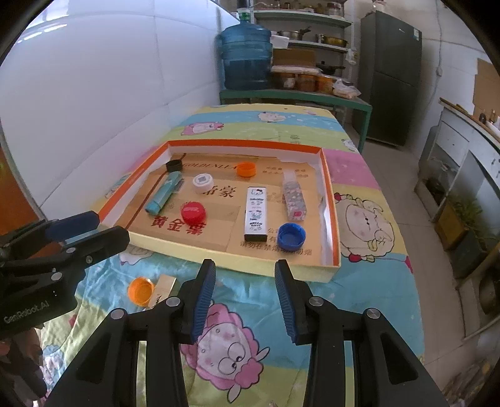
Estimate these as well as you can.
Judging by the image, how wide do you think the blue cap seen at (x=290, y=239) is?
0.030 meters
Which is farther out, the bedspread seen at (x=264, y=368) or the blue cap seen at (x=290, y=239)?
the blue cap
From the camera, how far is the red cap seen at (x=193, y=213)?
0.227 meters
